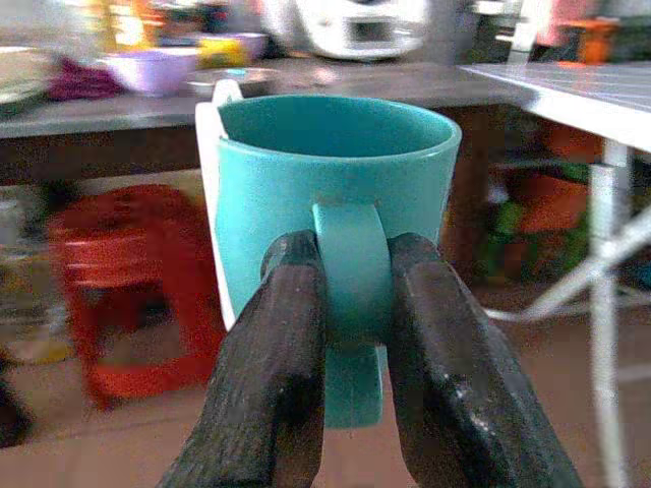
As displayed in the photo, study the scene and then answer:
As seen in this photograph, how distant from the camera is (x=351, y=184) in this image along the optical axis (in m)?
0.092

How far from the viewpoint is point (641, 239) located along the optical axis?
72.3 centimetres

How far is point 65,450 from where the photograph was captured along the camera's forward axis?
89.8 centimetres

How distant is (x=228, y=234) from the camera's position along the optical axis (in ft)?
0.374

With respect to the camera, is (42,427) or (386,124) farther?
(42,427)

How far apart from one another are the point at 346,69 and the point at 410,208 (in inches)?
32.17

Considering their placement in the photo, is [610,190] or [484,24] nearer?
[610,190]

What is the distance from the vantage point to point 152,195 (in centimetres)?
95.4

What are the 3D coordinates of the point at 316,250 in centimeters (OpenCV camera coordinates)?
(-0.2, 0.3, 8.5)

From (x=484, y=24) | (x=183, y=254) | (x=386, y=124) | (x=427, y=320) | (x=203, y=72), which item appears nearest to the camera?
(x=427, y=320)

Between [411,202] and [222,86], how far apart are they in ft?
0.309

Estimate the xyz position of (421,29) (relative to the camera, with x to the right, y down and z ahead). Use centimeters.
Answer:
(22.1, -47.6, 94.3)

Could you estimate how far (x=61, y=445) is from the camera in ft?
2.977

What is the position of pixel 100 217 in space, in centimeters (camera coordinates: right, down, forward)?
(-48.4, -4.4, 88.6)

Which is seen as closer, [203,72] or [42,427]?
[203,72]

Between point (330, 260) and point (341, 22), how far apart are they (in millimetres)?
983

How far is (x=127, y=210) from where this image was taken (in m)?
0.903

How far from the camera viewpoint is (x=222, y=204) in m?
0.111

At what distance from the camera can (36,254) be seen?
969 mm

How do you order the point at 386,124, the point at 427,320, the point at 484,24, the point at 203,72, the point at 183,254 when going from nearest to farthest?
the point at 427,320
the point at 386,124
the point at 203,72
the point at 183,254
the point at 484,24

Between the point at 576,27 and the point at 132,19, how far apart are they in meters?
0.970

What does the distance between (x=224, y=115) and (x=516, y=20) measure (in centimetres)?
106.6

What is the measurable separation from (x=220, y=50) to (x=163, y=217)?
37.0 centimetres
